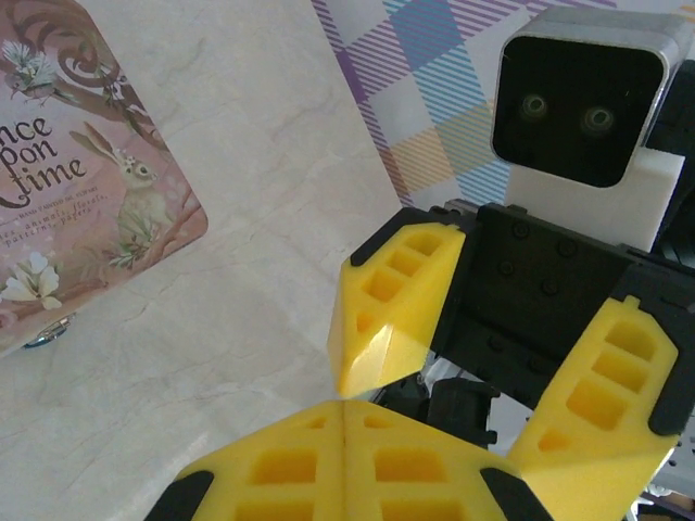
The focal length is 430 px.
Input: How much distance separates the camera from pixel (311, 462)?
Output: 7 centimeters.
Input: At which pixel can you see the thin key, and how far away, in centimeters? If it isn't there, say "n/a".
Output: n/a
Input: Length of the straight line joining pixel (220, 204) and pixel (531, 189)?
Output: 34 centimeters.
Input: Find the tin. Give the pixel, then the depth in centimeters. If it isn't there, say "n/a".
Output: (88, 185), 26 centimeters
